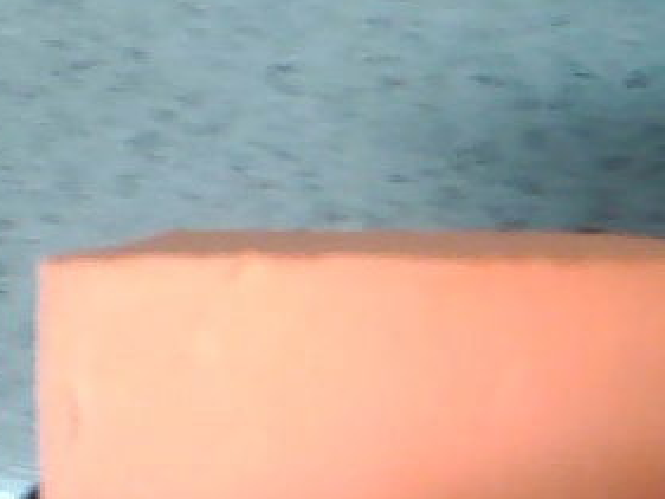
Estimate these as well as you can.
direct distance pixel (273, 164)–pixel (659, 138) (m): 0.081
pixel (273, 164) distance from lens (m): 0.248
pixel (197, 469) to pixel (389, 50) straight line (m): 0.171
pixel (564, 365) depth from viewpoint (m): 0.085
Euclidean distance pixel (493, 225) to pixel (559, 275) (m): 0.156
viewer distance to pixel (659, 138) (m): 0.237
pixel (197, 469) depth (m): 0.087
